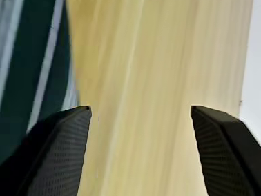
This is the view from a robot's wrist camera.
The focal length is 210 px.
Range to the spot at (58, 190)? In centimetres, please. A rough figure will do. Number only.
7

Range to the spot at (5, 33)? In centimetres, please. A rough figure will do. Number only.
10

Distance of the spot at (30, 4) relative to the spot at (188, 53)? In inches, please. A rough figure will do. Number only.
9

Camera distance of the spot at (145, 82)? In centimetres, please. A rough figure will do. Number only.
21

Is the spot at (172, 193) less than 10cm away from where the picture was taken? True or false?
false

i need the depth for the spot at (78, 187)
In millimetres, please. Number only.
90

